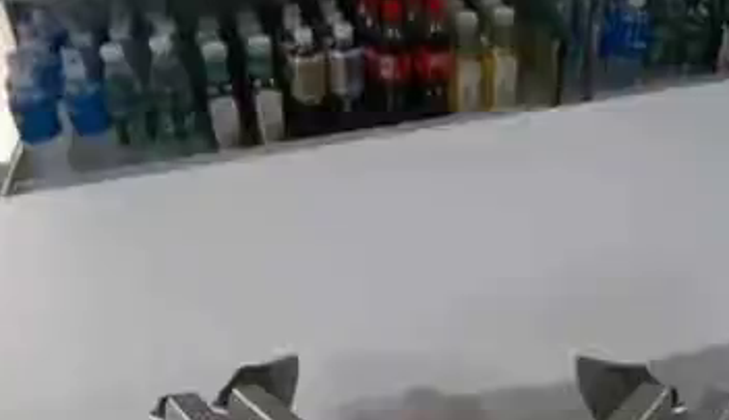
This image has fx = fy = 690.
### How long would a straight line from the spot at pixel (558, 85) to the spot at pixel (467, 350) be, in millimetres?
1001 mm

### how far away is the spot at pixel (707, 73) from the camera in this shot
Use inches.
52.8 in

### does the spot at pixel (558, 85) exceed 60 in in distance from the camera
No

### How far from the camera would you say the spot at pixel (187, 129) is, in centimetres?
116.6 cm

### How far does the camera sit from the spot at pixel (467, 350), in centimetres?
25.8 cm

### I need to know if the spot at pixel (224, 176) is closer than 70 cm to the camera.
Yes

